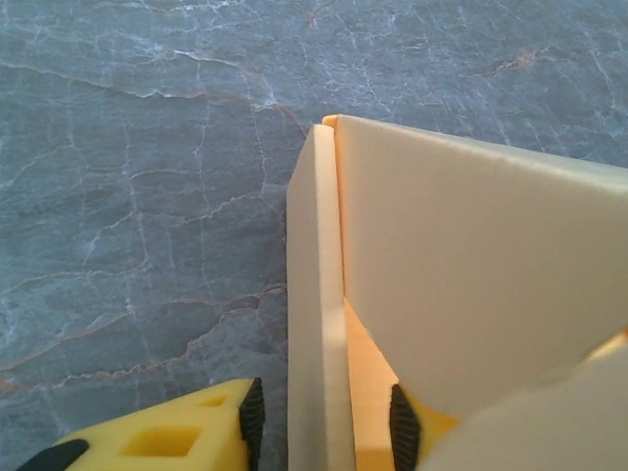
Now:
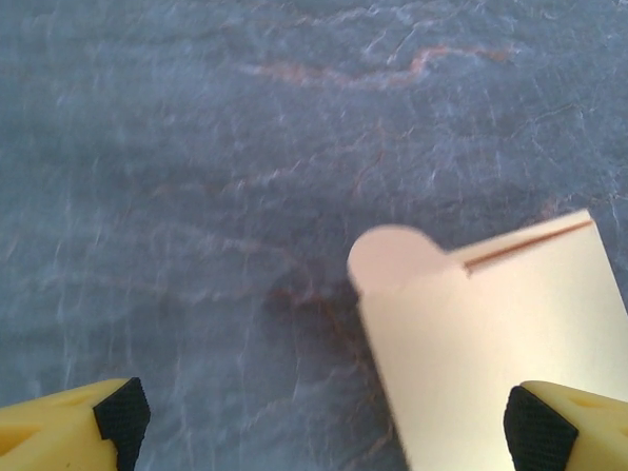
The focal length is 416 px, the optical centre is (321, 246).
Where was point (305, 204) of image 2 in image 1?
[258, 29]
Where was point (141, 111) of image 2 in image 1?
out of view
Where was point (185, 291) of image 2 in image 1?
[133, 88]
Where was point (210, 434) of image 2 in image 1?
[165, 219]
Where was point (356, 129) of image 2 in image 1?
out of view
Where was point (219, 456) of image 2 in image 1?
[177, 242]
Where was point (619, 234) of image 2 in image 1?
[609, 84]
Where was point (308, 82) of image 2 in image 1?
out of view
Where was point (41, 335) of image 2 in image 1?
out of view
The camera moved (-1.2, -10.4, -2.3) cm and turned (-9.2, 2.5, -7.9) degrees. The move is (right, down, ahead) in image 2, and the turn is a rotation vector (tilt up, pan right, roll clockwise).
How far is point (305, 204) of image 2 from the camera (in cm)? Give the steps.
In image 1: (258, 29)
Lens distortion: small
With the camera's turn undone = (258, 29) rotated by (9.2, -2.5, 7.9) degrees = (270, -75)
Disparity in y = -75 - 204 = -279 px
Pixels from centre = -75 - 246 = -321 px
Depth = (focal length * move down - pixels from centre * move ahead) / disparity = (416 * (-10.4) - (-321) * (-2.3)) / (-279) = (-4326.4 - 738.3) / (-279) = -5064.7 / (-279) = 18.2 cm
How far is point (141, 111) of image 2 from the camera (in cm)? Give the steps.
In image 1: out of view, so can't triangulate
Depth by eye ~ 16.1 cm
